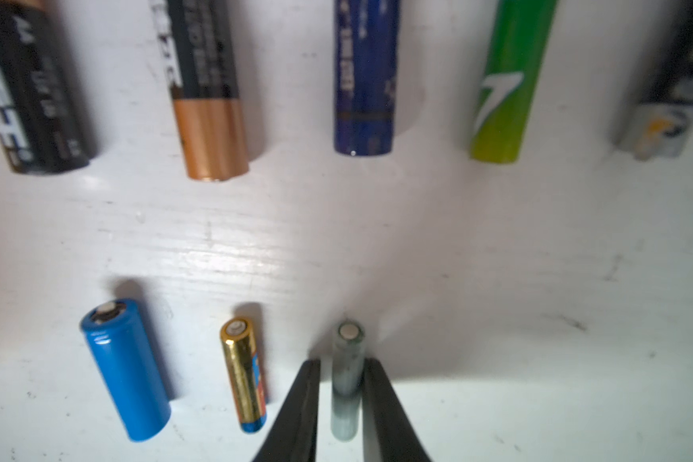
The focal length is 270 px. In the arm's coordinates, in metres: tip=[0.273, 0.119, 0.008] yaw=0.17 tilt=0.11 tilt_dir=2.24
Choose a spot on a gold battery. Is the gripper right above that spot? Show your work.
Gold battery: at (244, 373)
Going straight down, the gripper lands at: (337, 374)
Offset right in the picture ≈ -0.030 m
Offset up in the picture ≈ 0.009 m
Picture right, in the arm's axes = (cos(yaw), sin(yaw)) = (cos(0.17), sin(0.17)) = (0.986, 0.169)
Picture up, in the arm's axes = (-sin(yaw), cos(yaw)) = (-0.169, 0.986)
Move = offset right × picture right + offset up × picture up = -0.030 × (0.986, 0.169) + 0.009 × (-0.169, 0.986) = (-0.031, 0.004) m
New position = tip + move = (0.273, 0.119) + (-0.031, 0.004) = (0.242, 0.123) m
Length of the move = √((-0.031)² + 0.004²) = 0.031 m
Lined up (within 0.02 m)? 0.031 ≥ 0.02, so no
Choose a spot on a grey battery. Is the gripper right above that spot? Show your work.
Grey battery: at (348, 345)
Going straight down, the gripper lands at: (337, 374)
Offset right in the picture ≈ 0.004 m
Offset up in the picture ≈ 0.021 m
Picture right, in the arm's axes = (cos(yaw), sin(yaw)) = (cos(0.17), sin(0.17)) = (0.986, 0.169)
Picture up, in the arm's axes = (-sin(yaw), cos(yaw)) = (-0.169, 0.986)
Move = offset right × picture right + offset up × picture up = 0.004 × (0.986, 0.169) + 0.021 × (-0.169, 0.986) = (0.000, 0.021) m
New position = tip + move = (0.273, 0.119) + (0.000, 0.021) = (0.273, 0.140) m
Length of the move = √(0.000² + 0.021²) = 0.021 m
Lined up (within 0.02 m)? 0.021 ≥ 0.02, so no
